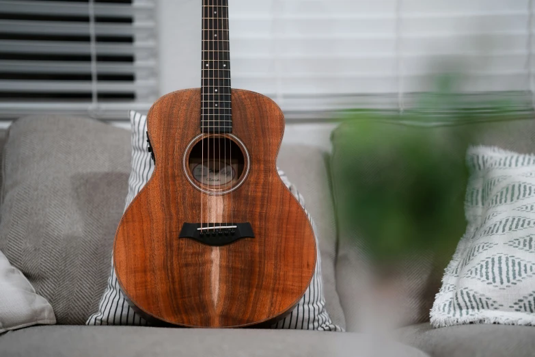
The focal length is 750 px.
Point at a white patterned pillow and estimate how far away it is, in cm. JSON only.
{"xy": [127, 316], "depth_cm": 146.8}
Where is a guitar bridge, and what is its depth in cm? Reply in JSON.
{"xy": [216, 232], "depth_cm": 138.5}
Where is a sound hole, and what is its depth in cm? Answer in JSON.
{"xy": [216, 163], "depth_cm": 139.0}
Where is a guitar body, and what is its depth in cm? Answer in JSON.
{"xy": [179, 202], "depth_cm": 139.5}
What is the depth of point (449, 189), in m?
0.72
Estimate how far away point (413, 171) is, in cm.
72.8
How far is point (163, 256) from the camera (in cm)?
137.3
